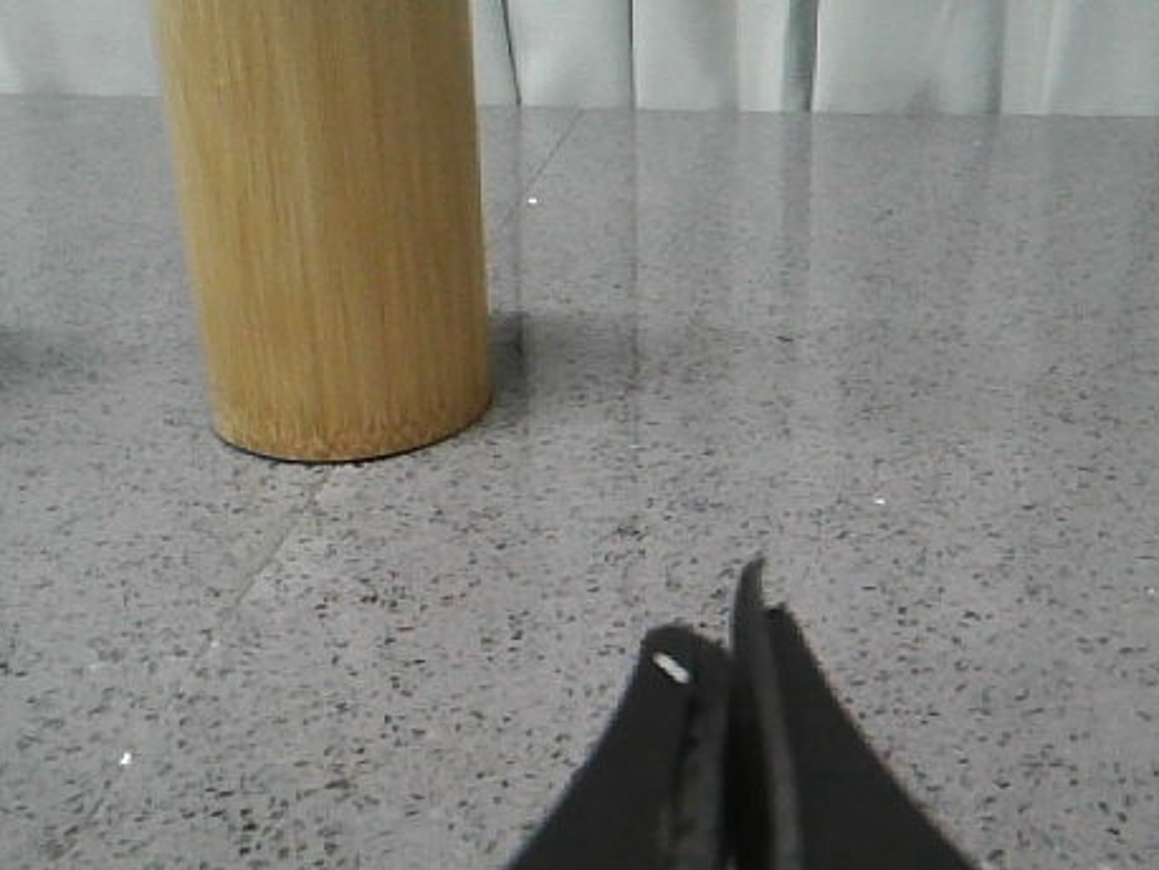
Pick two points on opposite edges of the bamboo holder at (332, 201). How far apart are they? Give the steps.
Physical size ≈ 7.9 cm
Edges: (181, 212), (482, 178)
Size in pixels = sqrt((482 - 181)^2 + (212 - 178)^2) = 303 px
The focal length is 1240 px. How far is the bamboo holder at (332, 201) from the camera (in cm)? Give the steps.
Distance from the camera = focal length * physical size / size in pixels = 1240 * 7.9 / 303 = 32.3 cm
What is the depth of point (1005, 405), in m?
0.380
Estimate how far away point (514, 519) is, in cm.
31.7
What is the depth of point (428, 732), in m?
0.244
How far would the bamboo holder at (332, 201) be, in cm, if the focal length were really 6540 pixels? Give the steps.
Distance from the camera = focal length * physical size / size in pixels = 6540 * 7.9 / 303 = 170.5 cm
